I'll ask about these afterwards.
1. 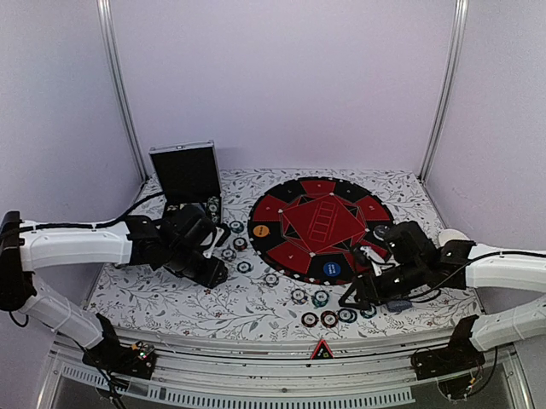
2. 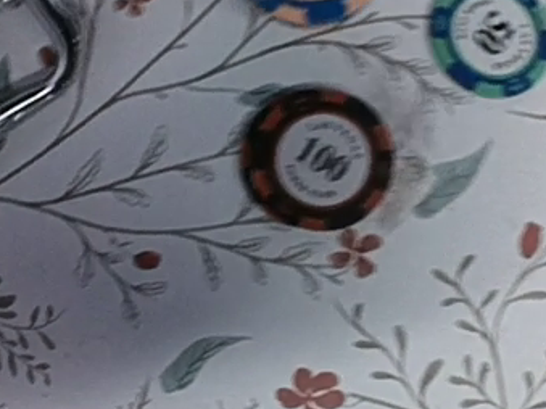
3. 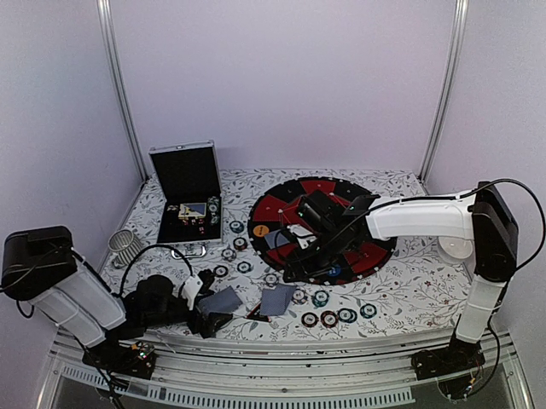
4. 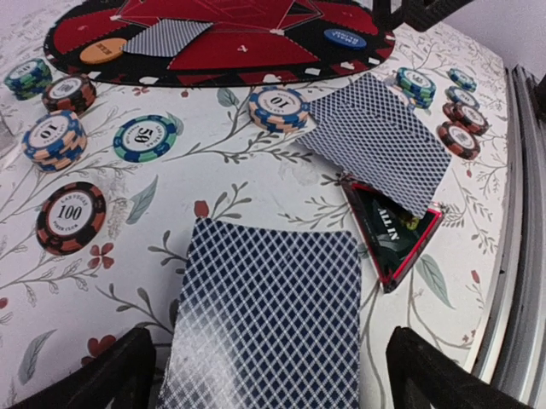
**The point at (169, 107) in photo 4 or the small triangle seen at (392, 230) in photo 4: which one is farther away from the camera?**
the point at (169, 107) in photo 4

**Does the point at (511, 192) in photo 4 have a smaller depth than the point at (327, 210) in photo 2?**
no

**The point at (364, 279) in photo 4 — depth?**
~128 millimeters

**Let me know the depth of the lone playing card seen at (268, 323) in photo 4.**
~86 millimeters

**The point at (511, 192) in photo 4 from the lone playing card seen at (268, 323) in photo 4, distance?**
~221 millimeters

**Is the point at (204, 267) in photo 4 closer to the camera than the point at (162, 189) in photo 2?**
yes

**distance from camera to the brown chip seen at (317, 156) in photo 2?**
~152 millimeters

